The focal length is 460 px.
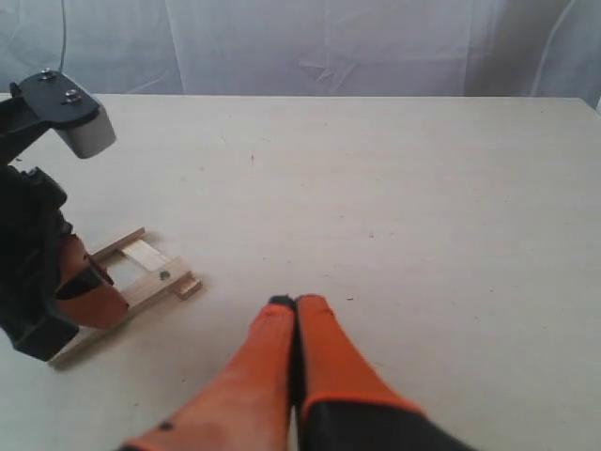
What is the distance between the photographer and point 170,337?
0.328 m

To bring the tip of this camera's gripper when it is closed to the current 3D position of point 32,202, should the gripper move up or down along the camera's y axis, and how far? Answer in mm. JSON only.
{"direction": "up", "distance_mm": 34}

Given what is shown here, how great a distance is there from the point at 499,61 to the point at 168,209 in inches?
23.68

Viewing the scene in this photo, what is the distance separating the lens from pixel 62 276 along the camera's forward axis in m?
0.269

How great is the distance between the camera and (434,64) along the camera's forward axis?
2.538ft

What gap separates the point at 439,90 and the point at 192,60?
42.9 centimetres

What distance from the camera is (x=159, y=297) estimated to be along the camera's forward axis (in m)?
0.352

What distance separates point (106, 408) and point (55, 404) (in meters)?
0.033

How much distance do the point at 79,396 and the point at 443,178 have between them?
0.384m

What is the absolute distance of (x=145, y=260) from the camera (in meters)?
0.384

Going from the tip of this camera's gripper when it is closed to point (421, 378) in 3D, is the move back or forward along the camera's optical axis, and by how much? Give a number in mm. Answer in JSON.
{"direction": "forward", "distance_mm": 178}

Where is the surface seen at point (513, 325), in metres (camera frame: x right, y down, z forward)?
(0.152, 0.084, 0.332)

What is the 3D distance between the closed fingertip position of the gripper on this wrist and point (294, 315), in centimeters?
1.9

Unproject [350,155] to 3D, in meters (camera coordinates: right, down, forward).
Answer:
(0.060, -0.060, 0.538)

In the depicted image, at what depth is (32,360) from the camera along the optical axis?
31.5cm

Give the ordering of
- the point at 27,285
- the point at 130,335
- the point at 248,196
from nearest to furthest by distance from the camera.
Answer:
the point at 27,285 < the point at 130,335 < the point at 248,196

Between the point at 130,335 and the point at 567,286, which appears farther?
the point at 567,286

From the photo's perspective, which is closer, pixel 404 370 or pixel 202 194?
pixel 404 370

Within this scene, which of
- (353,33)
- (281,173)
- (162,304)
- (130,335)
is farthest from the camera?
(353,33)

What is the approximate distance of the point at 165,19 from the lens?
762 millimetres

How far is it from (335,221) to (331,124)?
211 mm

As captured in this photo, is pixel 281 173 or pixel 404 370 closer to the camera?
pixel 404 370

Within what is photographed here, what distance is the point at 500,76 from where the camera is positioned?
0.780 m

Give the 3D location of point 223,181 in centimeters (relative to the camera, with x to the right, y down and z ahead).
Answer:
(-8.2, -2.7, 49.5)

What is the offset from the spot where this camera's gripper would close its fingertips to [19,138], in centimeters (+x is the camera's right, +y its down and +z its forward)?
(-12.9, -6.4, 9.6)

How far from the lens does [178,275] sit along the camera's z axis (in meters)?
0.359

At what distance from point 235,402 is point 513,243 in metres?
0.387
